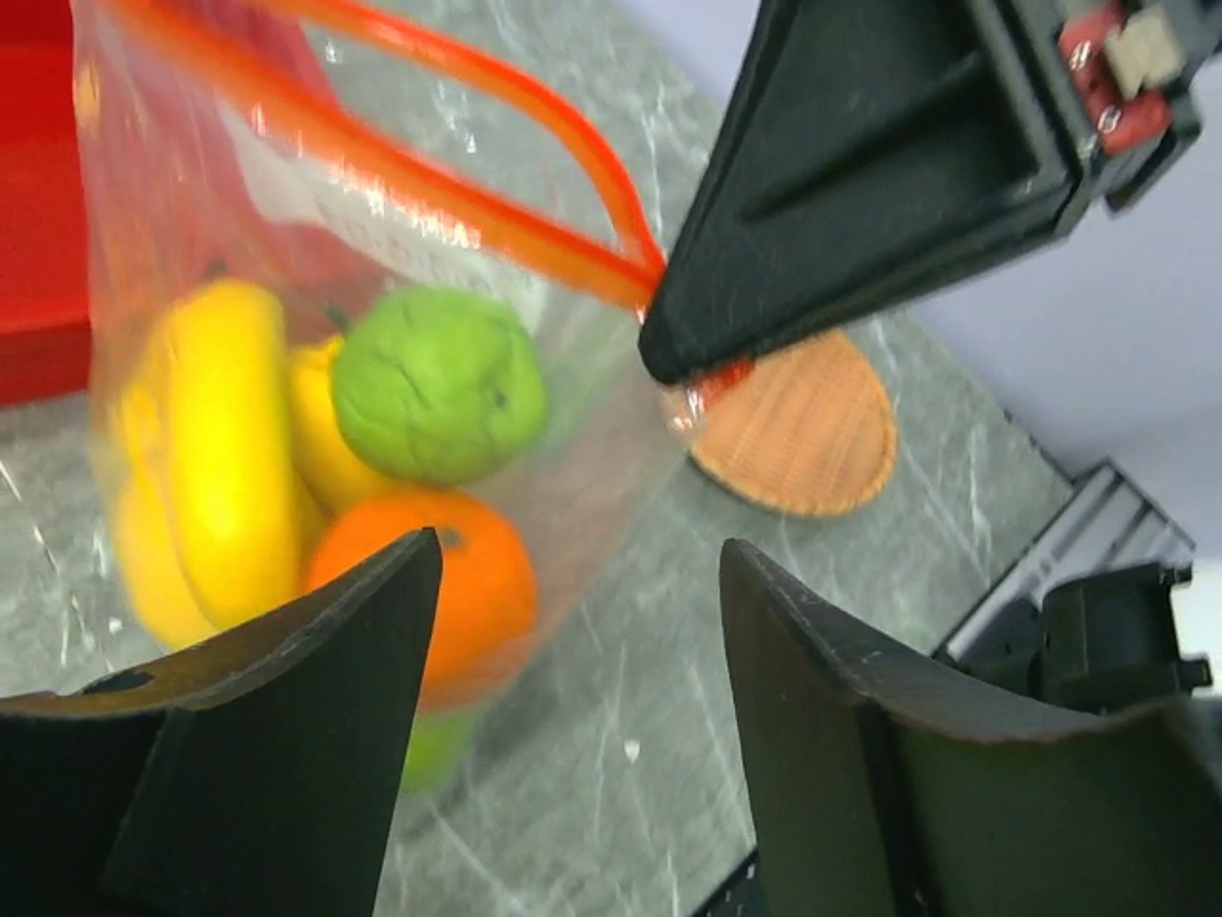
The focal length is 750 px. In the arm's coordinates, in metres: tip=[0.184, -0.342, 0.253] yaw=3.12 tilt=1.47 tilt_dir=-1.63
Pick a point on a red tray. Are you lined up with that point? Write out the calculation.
Red tray: pixel (44, 276)
Where the gripper would land if it went straight down: (414, 772)
Offset right in the picture ≈ -0.228 m
Offset up in the picture ≈ 0.225 m
Picture right, in the arm's axes = (cos(yaw), sin(yaw)) = (cos(3.12), sin(3.12)) = (-1.000, 0.022)
Picture up, in the arm's axes = (-sin(yaw), cos(yaw)) = (-0.022, -1.000)
Move = offset right * picture right + offset up * picture up = -0.228 * (-1.000, 0.022) + 0.225 * (-0.022, -1.000) = (0.223, -0.230) m
Goal = tip + move = (0.184, -0.342) + (0.223, -0.230) = (0.407, -0.572) m
Length of the move = sqrt(0.223^2 + (-0.230)^2) = 0.320 m
Lined up (within 0.02 m)? 0.320 >= 0.02, so no
